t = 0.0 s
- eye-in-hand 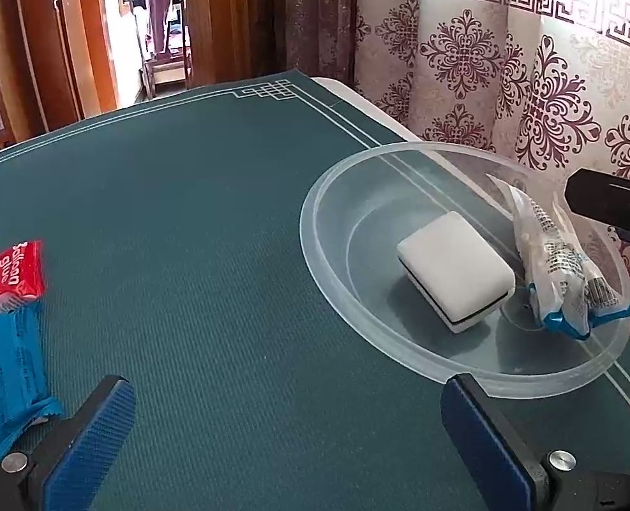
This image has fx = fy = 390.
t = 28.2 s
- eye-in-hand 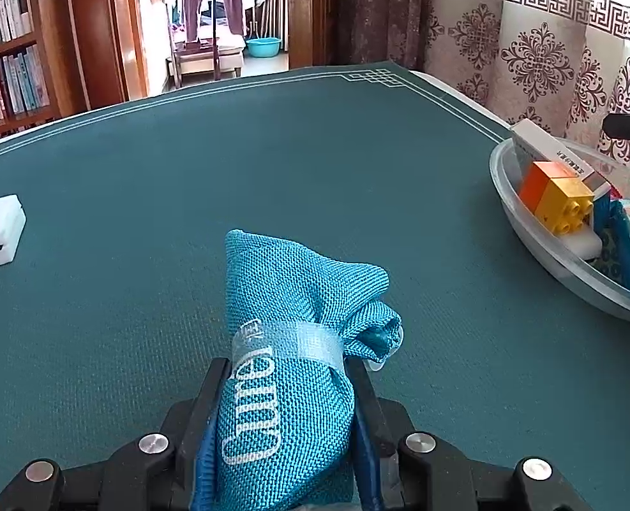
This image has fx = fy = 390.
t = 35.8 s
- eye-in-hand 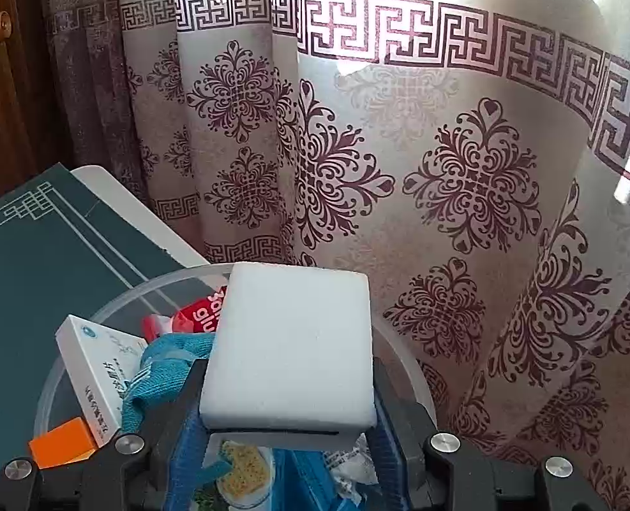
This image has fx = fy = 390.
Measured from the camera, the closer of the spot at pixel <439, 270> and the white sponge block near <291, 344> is the white sponge block near <291, 344>.
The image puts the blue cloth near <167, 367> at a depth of 15.9 centimetres.
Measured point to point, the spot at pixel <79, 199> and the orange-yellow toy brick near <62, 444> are 31.9 centimetres apart.
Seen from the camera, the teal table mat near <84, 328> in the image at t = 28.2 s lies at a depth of 19.0 centimetres.
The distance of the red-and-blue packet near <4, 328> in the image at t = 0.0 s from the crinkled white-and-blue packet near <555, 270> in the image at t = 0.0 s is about 31.5 centimetres.
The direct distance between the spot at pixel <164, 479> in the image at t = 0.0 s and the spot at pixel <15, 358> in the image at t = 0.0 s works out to 10.4 centimetres.
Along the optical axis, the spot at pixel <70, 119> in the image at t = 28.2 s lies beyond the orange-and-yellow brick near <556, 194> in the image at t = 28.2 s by 19.6 centimetres.
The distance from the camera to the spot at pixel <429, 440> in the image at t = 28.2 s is 7.9 centimetres.
